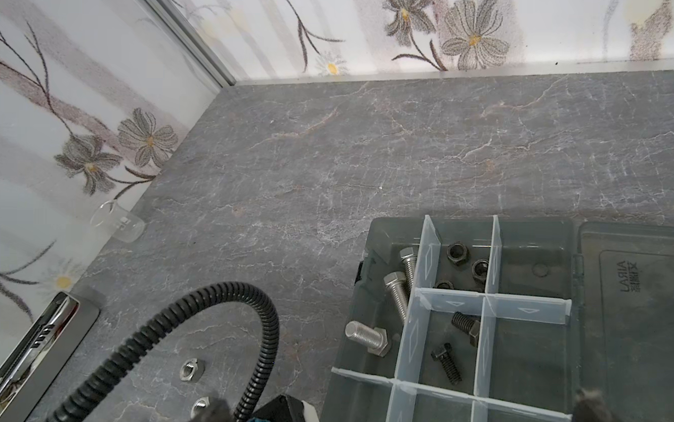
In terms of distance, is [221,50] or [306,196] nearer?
[306,196]

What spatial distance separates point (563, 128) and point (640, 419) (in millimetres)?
278

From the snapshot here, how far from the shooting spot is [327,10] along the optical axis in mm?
578

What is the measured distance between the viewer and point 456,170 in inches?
15.91

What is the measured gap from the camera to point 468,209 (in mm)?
367

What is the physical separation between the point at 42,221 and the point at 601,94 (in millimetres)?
862

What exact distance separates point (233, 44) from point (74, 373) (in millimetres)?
595

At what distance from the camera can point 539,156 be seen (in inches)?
14.00

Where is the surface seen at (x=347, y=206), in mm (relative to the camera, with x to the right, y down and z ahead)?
(19, -5, 462)

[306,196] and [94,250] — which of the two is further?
[94,250]

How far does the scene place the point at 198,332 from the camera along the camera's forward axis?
476 mm

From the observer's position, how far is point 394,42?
0.554 meters

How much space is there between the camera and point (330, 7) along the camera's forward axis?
0.570 meters

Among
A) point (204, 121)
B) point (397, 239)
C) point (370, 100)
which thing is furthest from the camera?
point (204, 121)

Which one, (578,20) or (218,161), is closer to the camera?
(578,20)

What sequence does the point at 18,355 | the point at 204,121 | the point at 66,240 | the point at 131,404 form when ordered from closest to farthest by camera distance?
1. the point at 131,404
2. the point at 18,355
3. the point at 66,240
4. the point at 204,121

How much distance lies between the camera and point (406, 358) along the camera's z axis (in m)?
0.277

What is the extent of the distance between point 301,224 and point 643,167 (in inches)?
15.78

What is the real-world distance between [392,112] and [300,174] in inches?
6.50

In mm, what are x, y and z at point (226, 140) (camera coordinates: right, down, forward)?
(-200, -124, 705)

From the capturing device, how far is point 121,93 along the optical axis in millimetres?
728

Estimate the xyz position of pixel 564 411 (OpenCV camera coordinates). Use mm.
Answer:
(175, 144, 231)

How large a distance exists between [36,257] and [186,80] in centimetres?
40.4
